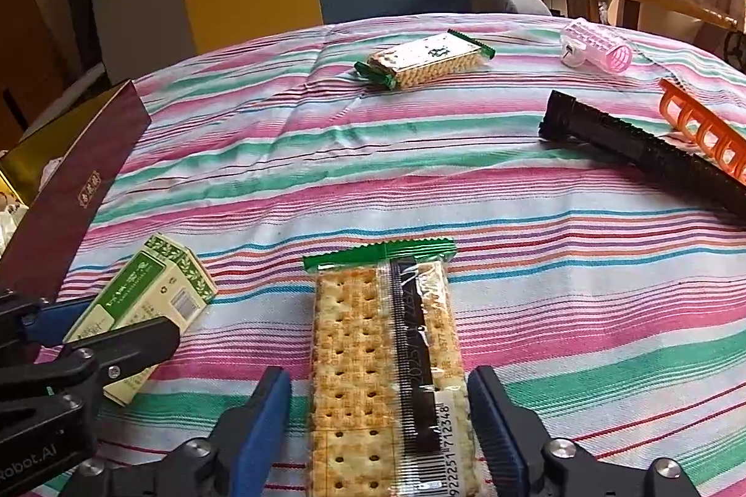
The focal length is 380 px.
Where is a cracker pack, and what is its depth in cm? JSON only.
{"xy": [390, 418], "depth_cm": 10.3}
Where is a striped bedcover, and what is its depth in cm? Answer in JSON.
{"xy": [654, 329], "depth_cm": 12.0}
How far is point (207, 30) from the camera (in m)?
0.805
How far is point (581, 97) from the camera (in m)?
0.235
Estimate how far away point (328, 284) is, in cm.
13.8
